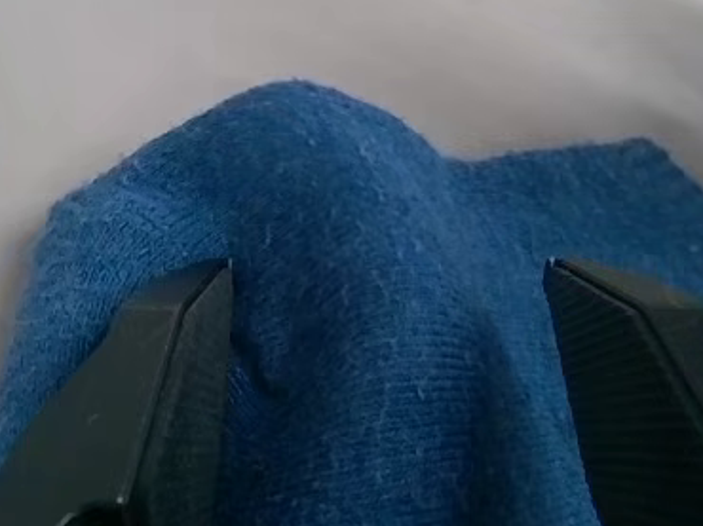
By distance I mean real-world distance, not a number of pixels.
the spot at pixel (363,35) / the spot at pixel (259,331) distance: 83 mm
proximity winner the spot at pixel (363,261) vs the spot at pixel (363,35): the spot at pixel (363,261)
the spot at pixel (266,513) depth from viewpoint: 85 mm
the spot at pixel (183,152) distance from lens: 113 mm
